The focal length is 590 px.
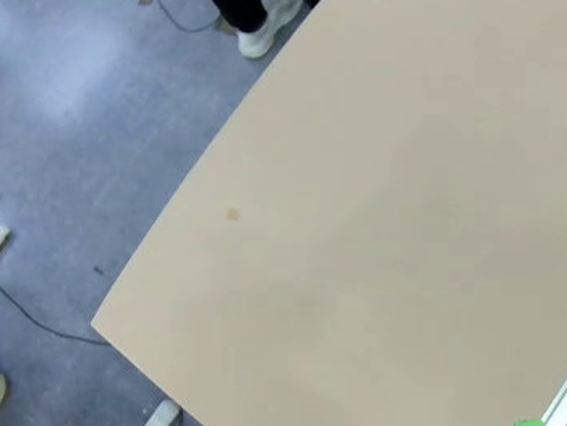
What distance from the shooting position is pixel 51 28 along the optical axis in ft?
7.930

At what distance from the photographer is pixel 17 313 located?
6.625 feet

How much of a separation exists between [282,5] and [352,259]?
1.443 metres

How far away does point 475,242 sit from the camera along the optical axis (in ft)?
2.366

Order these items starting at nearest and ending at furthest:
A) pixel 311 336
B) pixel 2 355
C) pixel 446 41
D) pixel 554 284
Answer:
pixel 554 284
pixel 311 336
pixel 446 41
pixel 2 355

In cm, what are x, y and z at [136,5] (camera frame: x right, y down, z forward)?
(-60.8, -85.4, 227.9)

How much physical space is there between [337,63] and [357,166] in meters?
0.170

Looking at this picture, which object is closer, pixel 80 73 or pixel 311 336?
pixel 311 336

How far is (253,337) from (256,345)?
0.012m

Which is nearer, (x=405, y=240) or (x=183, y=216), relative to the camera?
(x=405, y=240)

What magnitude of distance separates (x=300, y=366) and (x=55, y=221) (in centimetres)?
159.6

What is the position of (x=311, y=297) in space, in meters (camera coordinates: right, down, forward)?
(0.037, 0.110, 0.765)

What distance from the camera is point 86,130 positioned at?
2.151 meters

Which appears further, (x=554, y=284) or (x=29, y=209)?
(x=29, y=209)

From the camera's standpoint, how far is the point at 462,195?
0.745 m

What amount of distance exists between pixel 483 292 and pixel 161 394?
1.315 meters

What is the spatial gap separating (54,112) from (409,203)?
6.162 ft

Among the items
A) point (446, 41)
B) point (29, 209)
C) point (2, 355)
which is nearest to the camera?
point (446, 41)

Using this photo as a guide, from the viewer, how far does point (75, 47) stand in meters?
2.318

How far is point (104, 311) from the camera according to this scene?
0.858 metres

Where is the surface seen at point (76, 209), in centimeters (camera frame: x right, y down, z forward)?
(-74.9, -2.3, 205.5)

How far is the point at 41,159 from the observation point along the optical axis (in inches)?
86.15

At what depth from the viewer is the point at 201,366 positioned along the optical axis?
785 mm
